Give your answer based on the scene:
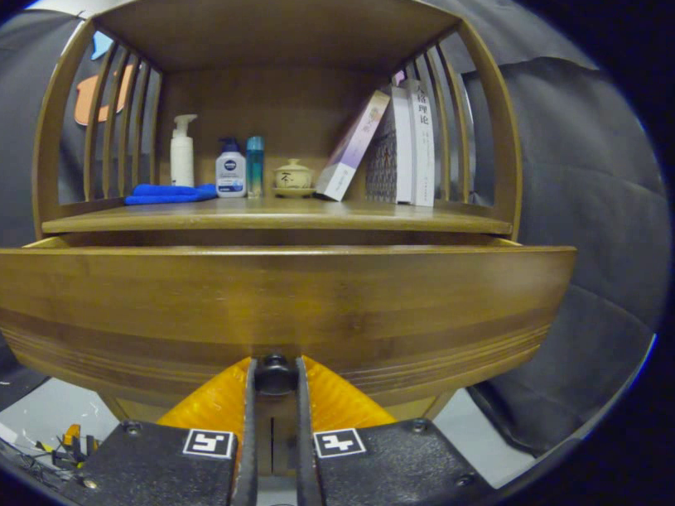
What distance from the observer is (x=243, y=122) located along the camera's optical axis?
469mm

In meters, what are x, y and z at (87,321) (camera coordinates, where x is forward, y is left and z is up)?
(0.102, 0.147, -0.050)

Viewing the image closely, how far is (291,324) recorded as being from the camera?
0.132 metres

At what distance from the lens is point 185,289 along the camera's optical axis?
114mm

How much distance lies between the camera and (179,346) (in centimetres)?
12.1

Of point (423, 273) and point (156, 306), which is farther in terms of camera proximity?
point (423, 273)

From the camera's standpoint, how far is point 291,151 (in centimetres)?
51.4

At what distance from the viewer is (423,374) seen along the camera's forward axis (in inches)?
6.56

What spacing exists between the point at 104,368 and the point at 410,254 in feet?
0.702

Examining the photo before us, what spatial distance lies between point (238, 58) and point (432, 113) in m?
0.410

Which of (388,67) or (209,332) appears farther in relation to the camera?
(388,67)

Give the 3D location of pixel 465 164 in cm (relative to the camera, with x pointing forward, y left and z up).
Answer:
(33.0, -19.2, 14.0)

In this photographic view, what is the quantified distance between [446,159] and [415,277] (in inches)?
12.68

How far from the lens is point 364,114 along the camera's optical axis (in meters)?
0.377

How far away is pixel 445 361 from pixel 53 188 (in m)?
0.427

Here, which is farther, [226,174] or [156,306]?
[226,174]

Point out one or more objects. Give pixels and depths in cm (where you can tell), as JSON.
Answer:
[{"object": "small lidded ceramic pot", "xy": [293, 177], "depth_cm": 45.6}, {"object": "slim teal bottle", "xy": [255, 167], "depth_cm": 47.6}, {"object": "pale book", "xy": [352, 146], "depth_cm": 38.9}, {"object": "folded blue cloth", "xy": [168, 194], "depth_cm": 35.4}, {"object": "pale floor", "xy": [52, 415]}, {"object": "counter", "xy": [277, 216]}]

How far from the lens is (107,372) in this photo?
112mm
